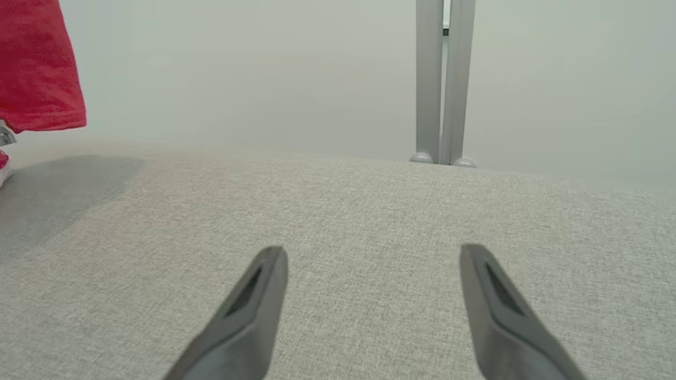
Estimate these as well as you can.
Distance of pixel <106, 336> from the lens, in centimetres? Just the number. 22.8
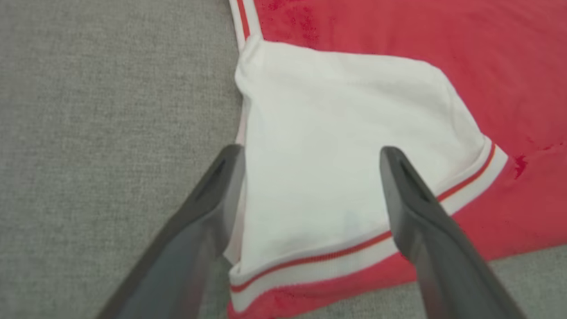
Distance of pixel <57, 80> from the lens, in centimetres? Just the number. 15.3
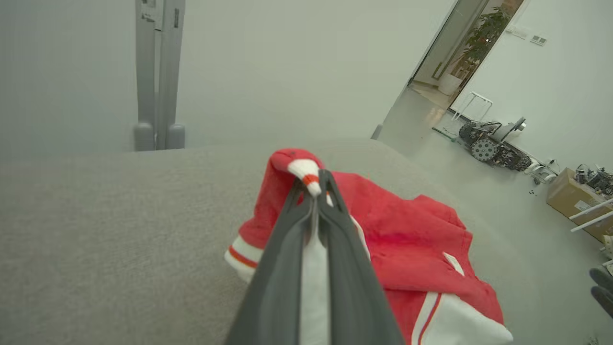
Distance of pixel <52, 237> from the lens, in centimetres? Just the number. 18.8
